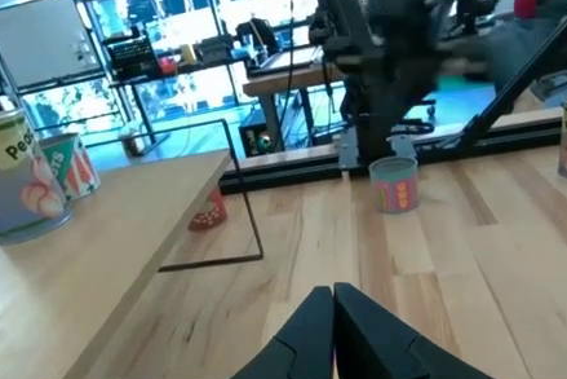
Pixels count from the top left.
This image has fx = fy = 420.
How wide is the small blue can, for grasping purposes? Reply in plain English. Around 2.3 inches across.
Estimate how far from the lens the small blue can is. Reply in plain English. The depth is 21.8 inches.
